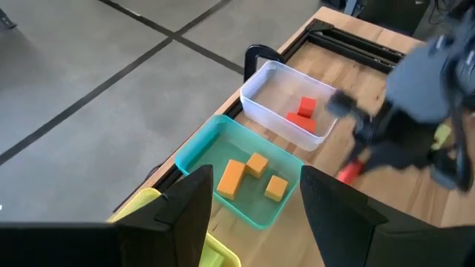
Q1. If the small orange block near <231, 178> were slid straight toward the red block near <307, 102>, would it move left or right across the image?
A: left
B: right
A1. B

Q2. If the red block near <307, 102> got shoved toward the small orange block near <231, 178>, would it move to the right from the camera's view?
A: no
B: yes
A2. A

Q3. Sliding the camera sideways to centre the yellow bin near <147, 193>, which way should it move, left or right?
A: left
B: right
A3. A

